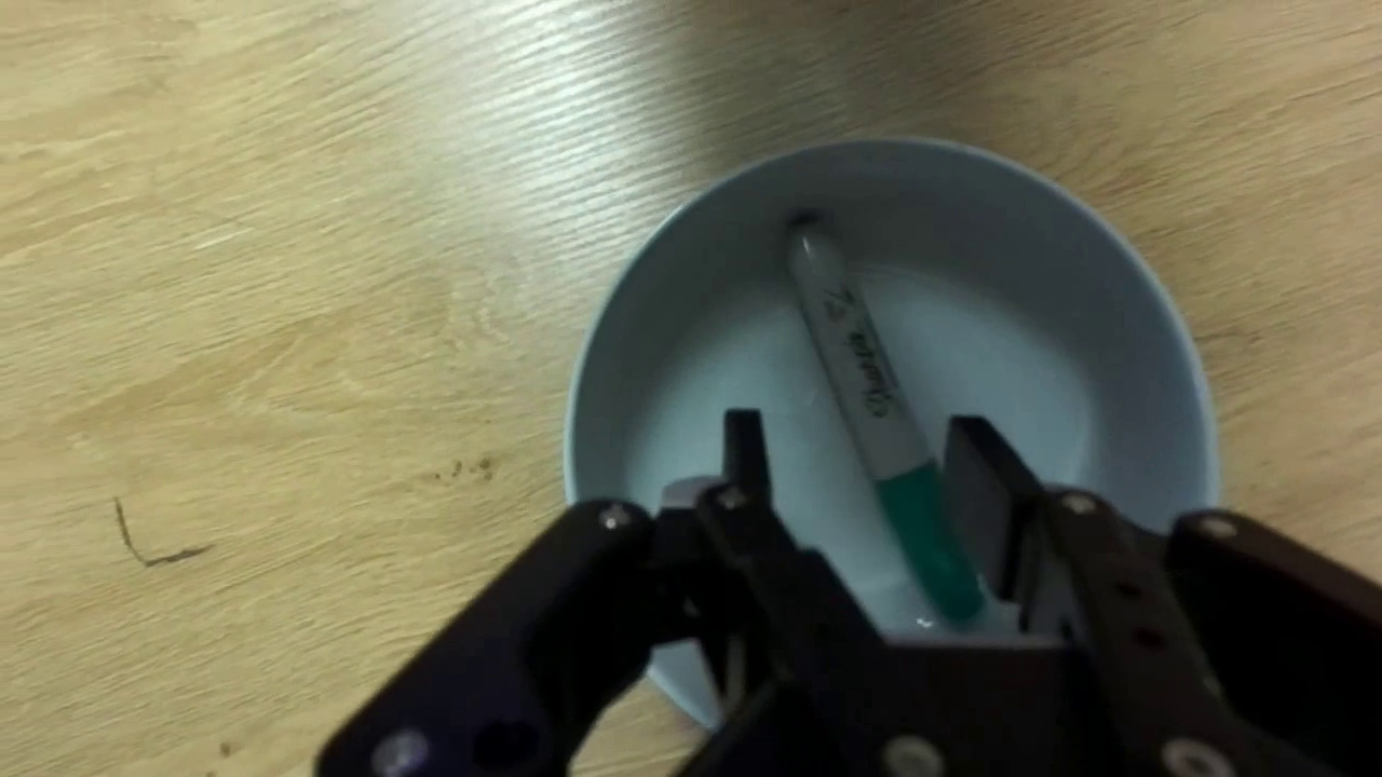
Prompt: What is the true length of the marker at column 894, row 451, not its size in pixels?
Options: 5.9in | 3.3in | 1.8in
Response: 5.9in

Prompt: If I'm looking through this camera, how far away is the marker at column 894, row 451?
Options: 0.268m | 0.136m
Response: 0.268m

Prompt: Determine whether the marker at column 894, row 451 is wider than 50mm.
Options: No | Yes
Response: No

